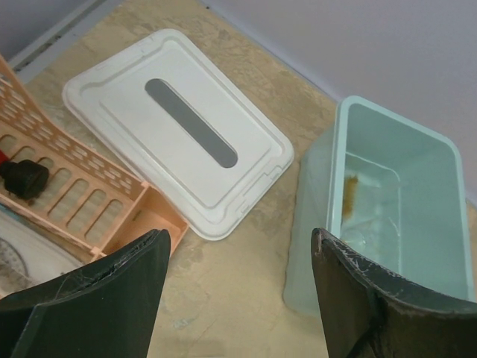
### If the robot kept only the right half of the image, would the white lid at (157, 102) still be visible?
no

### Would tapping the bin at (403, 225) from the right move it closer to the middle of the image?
yes

